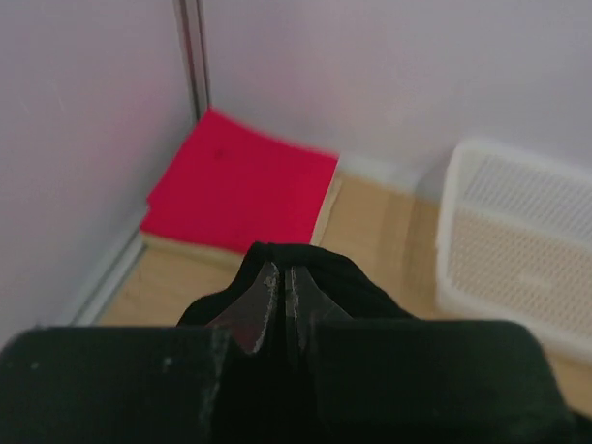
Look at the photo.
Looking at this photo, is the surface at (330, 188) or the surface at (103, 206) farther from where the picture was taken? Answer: the surface at (330, 188)
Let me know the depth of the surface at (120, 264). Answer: 499 mm
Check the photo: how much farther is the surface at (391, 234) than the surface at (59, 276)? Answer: 119 mm
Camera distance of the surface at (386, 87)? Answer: 517 mm
